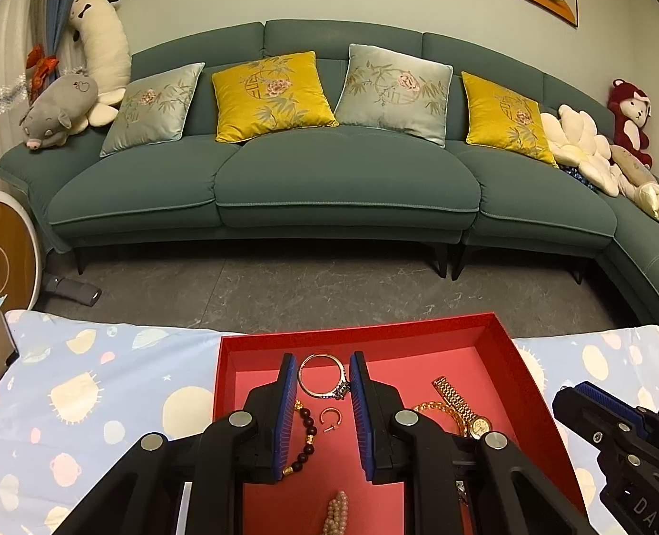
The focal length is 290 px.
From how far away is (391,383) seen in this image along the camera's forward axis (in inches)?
9.29

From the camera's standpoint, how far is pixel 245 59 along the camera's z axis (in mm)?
1035

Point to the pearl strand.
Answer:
[334,532]

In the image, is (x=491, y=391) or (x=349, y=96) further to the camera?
(x=349, y=96)

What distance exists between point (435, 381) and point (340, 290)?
2.222 feet

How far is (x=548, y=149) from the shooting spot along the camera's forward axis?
2.964 ft

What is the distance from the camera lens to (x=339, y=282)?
3.063 ft

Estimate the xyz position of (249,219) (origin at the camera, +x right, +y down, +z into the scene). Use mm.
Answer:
(-206, -127, 742)

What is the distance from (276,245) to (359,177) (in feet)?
1.577

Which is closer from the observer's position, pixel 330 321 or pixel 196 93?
pixel 330 321

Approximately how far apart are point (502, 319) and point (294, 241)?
78.3cm

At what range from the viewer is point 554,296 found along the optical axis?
2.979 feet

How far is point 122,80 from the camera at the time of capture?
39.42 inches

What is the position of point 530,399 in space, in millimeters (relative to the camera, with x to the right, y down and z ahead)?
(164, 103, 180)

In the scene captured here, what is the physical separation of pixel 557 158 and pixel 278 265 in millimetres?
1224

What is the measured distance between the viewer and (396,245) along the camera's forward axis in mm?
1099

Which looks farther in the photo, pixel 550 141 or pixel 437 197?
pixel 550 141

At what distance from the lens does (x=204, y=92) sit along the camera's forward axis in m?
0.980
